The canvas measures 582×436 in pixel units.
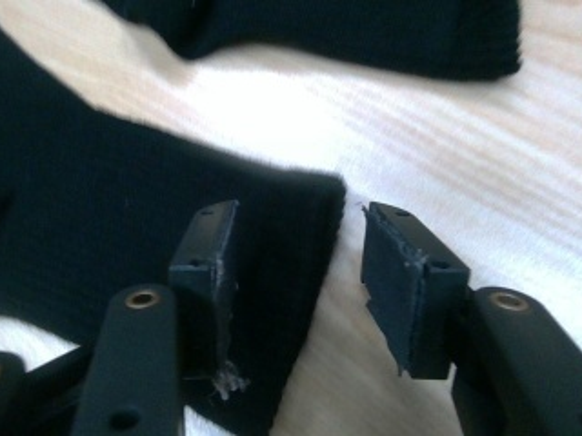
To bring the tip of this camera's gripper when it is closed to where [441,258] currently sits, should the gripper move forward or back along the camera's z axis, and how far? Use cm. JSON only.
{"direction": "back", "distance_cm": 3.7}

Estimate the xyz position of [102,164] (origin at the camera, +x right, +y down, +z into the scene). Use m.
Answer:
(-0.062, -0.018, 0.124)

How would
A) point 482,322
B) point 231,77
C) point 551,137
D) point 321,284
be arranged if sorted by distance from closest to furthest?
point 482,322, point 321,284, point 551,137, point 231,77

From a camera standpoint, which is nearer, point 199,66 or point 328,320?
point 328,320

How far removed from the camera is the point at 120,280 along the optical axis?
0.10 metres

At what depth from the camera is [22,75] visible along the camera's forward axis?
0.15 meters

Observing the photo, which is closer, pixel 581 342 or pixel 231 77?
pixel 581 342

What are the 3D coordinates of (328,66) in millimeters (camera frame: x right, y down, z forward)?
(13, -56, 146)

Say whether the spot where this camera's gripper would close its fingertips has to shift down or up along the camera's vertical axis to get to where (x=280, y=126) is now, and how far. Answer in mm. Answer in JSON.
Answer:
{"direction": "up", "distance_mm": 41}

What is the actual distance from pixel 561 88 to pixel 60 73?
0.609 ft

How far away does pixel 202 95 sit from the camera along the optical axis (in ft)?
0.48

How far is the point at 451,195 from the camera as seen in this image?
125 mm

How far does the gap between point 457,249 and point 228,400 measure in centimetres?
7.7

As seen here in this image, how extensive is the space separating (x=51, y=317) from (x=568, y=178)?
15.2 cm

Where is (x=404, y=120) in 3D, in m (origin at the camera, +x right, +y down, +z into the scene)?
(0.038, -0.033, 0.135)

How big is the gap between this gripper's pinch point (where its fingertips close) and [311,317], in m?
0.02

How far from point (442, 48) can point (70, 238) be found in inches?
5.34

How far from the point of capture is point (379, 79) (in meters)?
0.14

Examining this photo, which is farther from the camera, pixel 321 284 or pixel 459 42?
pixel 459 42

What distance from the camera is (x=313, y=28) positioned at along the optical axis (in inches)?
5.76

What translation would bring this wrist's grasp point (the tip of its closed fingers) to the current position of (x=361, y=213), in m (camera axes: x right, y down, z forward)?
(0.021, -0.010, 0.010)

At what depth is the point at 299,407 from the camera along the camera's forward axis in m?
0.11

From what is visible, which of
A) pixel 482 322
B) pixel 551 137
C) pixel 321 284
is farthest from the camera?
pixel 551 137

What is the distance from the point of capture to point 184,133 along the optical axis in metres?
0.14

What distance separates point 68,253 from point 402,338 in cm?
9.2

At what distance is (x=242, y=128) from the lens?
14.1 centimetres

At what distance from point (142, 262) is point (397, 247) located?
0.07 metres
